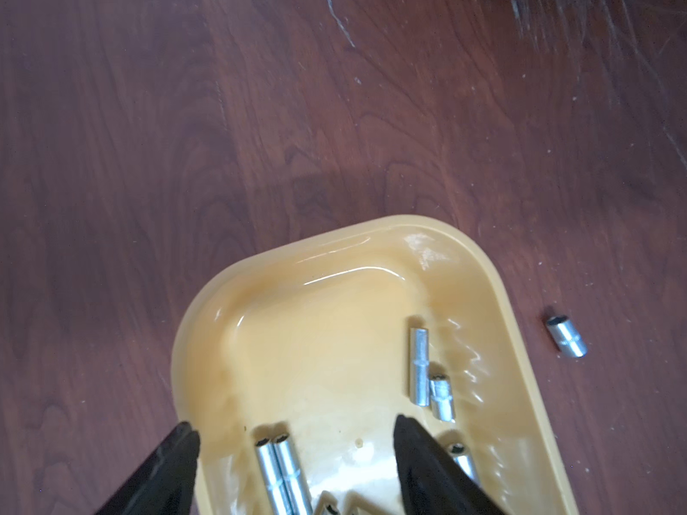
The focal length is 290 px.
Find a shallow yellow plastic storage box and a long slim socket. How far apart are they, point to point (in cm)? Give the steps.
Shallow yellow plastic storage box: at (293, 342), depth: about 19.7 cm
Long slim socket: at (418, 335), depth: about 19.6 cm
Gap across the image: about 8.5 cm
Depth gap = 19.7 - 19.6 = 0.1 cm
Total distance = sqrt(gap across the image^2 + depth gap^2) = sqrt(8.5^2 + 0.1^2) = 8.5 cm
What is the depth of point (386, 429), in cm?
19.4
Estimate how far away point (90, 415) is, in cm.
19.1
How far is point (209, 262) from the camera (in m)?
0.20
